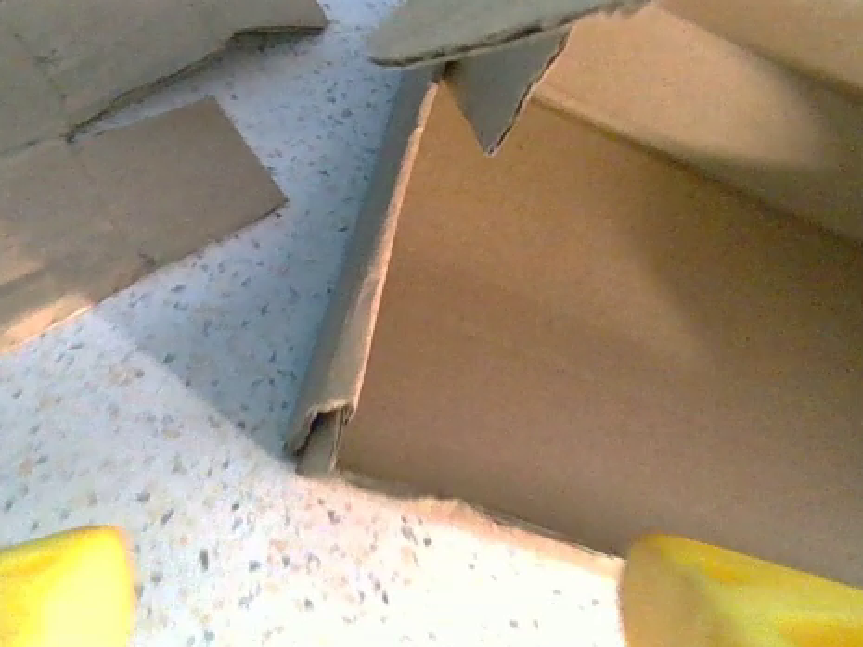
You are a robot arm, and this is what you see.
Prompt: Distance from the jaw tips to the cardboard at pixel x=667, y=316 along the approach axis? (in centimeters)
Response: 15.5 cm.

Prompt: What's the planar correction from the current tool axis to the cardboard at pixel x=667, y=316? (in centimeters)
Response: Right: 10.1 cm, down: 4.3 cm.

